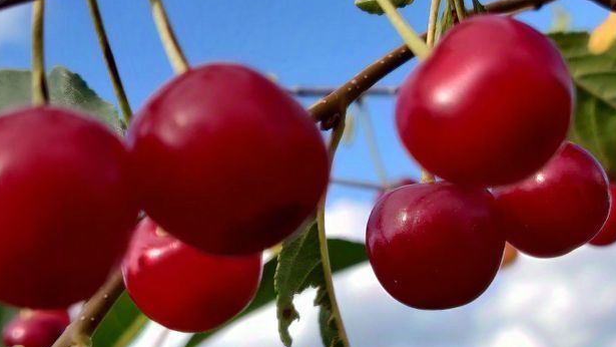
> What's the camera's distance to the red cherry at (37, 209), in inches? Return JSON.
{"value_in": 4.9}
